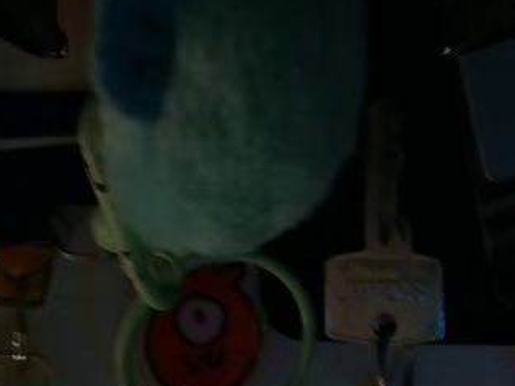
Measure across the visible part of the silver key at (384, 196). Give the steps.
Actual span ≈ 4.5 cm
Edge pixels: (384, 103), (384, 318)
Span in the image = 318 - 103 = 215 px
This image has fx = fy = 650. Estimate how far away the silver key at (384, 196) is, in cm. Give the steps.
Distance = focal length · actual span / span in the image = 650 · 4.5 / 215 = 13.6 cm
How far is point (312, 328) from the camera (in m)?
0.13
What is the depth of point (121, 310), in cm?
12.5
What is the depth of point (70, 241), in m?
0.12
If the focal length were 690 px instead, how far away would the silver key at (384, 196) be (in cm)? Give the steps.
Distance = focal length · actual span / span in the image = 690 · 4.5 / 215 = 14.4 cm
